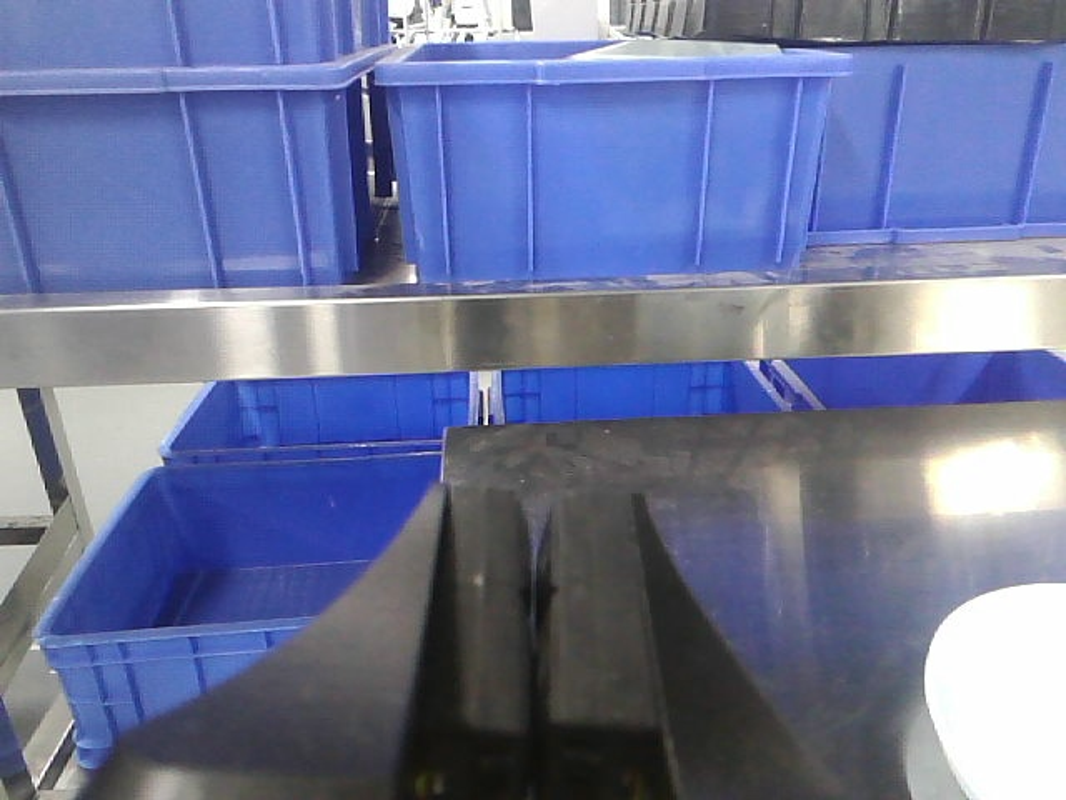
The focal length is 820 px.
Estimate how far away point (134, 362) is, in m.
0.603
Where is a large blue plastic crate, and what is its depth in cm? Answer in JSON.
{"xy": [172, 175], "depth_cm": 59.9}
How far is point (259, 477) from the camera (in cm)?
116.1
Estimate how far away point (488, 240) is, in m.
0.648
